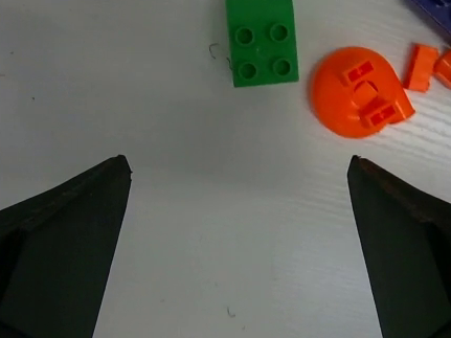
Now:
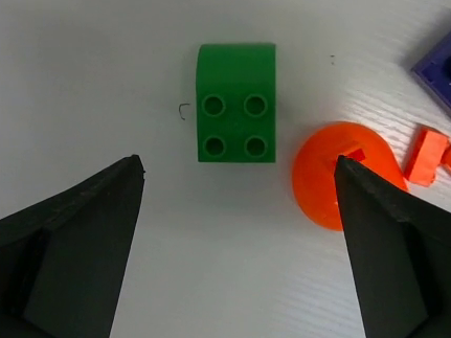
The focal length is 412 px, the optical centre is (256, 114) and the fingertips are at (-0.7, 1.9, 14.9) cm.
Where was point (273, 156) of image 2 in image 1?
[297, 74]
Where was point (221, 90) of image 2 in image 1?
[250, 22]
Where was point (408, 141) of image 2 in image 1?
[405, 56]
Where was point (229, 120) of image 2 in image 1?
[259, 47]
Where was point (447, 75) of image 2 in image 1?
out of view
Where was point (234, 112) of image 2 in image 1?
[263, 40]
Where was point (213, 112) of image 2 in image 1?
[245, 41]
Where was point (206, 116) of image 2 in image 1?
[239, 46]
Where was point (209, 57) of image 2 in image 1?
out of view
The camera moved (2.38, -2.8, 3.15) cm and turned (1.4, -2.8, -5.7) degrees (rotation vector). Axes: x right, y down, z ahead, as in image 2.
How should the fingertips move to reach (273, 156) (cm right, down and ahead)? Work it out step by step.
In image 1: (297, 74)
Lens distortion: small
With the camera's turn undone = (297, 74) rotated by (-1.4, 2.8, 5.7) degrees = (321, 89)
Shift in y = 89 − 156 = -67 px
Pixels from centre = 89 − 114 = -25 px
Depth = (focal length × move down − pixels from centre × move ahead) ÷ shift = (412 × (-2.8) − (-25) × 3.15) ÷ (-67) = (-1153.6 − (-78.75)) ÷ (-67) = -1074.85 ÷ (-67) = 16.0 cm
Right of the camera = (x − centre x) × depth ÷ focal length = (273 − 256) × 16.0 ÷ 412 = 0.7 cm
Down from the camera = (y − centre y) × depth ÷ focal length = (156 − 114) × 16.0 ÷ 412 = 1.6 cm
From the fingertips = (right, down, depth) − fingertips = (0.7, 1.6, 16.0) − (-0.7, 1.9, 14.9) = (1.4, -0.3, 1.1) cm
Would closing now pinch that exact spot? maybe
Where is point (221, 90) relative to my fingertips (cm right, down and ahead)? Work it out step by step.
In image 1: (250, 22)
Lens distortion: small
With the camera's turn undone = (250, 22) rotated by (-1.4, 2.8, 5.7) degrees = (279, 33)
Shift in x = 279 − 221 = 58 px
Pixels from centre = 279 − 256 = 23 px
Depth = (focal length × move right − pixels from centre × move ahead) ÷ shift = (412 × 2.38 − 23 × 3.15) ÷ 58 = (980.56 − 72.45) ÷ 58 = 908.11 ÷ 58 = 15.7 cm
Right of the camera = (x − centre x) × depth ÷ focal length = (221 − 256) × 15.7 ÷ 412 = -1.3 cm
Down from the camera = (y − centre y) × depth ÷ focal length = (90 − 114) × 15.7 ÷ 412 = -0.9 cm
From the fingertips = (right, down, depth) − fingertips = (-1.3, -0.9, 15.7) − (-0.7, 1.9, 14.9) = (-0.6, -2.8, 0.8) cm
Would closing now pinch that exact spot? no
